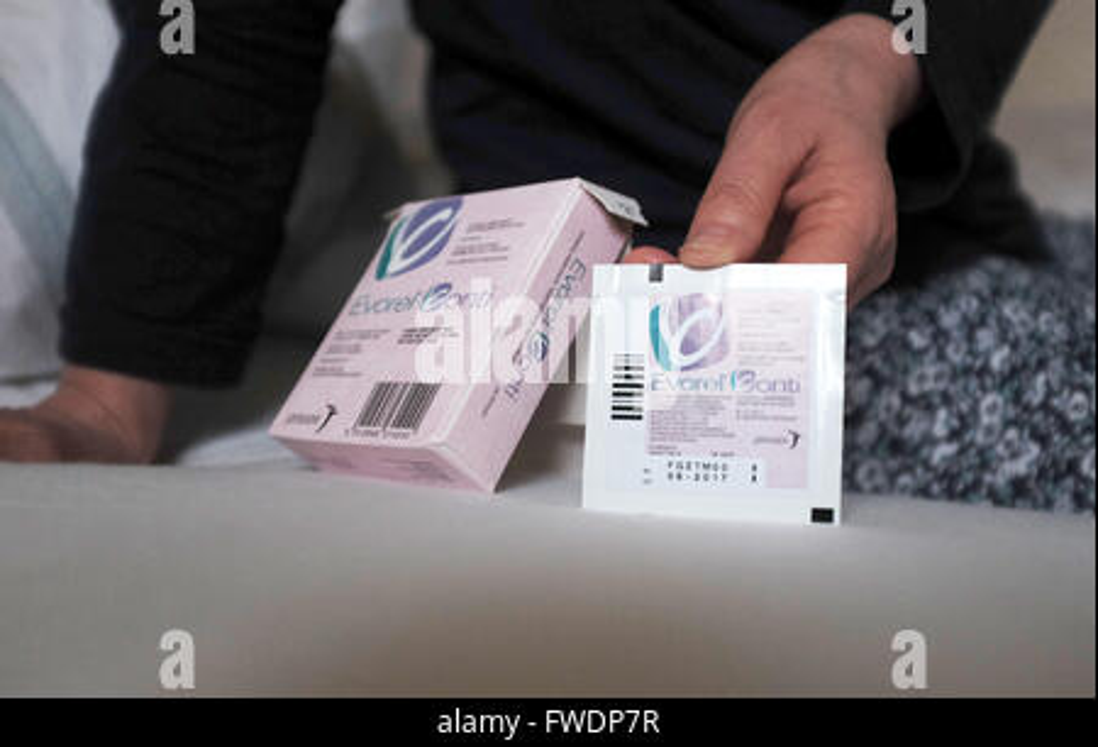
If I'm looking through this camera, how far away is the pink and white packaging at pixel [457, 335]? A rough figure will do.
Approx. 36 cm
